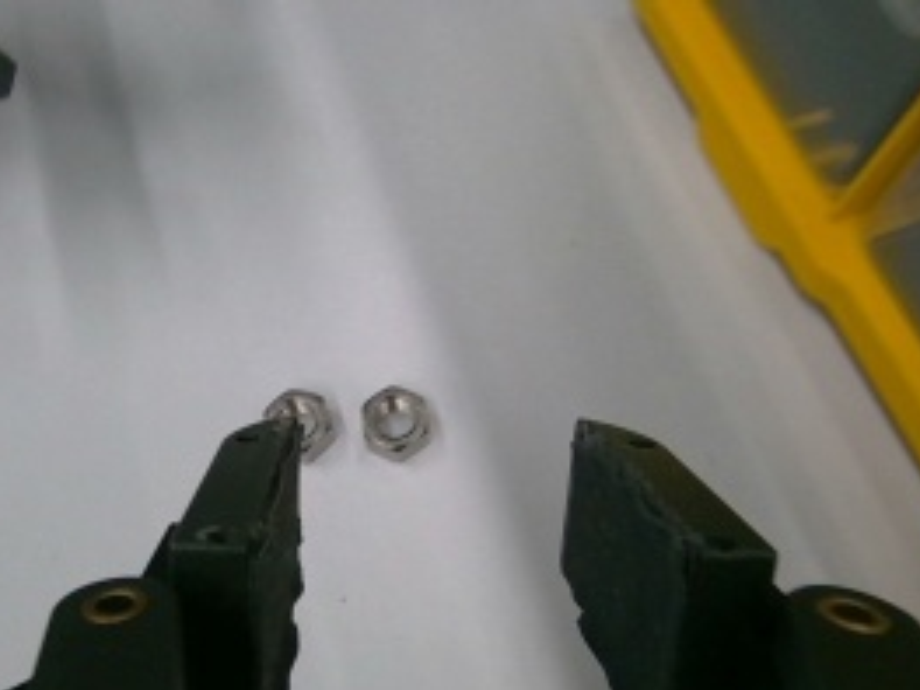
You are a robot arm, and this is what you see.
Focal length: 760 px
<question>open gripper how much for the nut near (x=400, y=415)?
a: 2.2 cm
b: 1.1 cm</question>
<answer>a: 2.2 cm</answer>
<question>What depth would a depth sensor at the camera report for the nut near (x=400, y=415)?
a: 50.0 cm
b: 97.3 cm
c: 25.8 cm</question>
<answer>c: 25.8 cm</answer>
